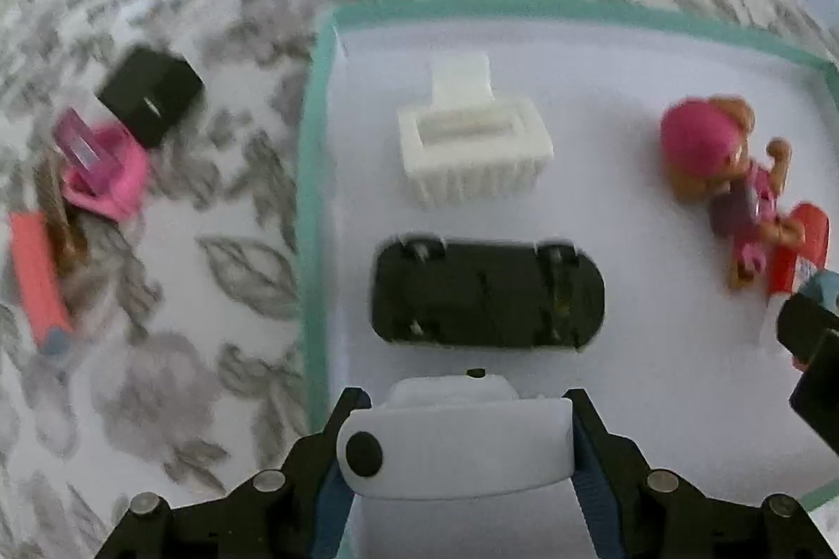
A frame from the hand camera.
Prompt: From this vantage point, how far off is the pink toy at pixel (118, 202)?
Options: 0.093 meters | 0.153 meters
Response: 0.153 meters

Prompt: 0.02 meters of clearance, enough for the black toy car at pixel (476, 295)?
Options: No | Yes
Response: No

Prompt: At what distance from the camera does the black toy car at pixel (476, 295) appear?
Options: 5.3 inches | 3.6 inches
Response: 5.3 inches

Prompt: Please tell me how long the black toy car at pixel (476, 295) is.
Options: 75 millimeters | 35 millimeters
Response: 75 millimeters

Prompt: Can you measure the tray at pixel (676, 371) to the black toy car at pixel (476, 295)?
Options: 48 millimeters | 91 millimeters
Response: 91 millimeters

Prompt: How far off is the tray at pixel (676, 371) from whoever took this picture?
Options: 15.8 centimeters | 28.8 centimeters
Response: 15.8 centimeters

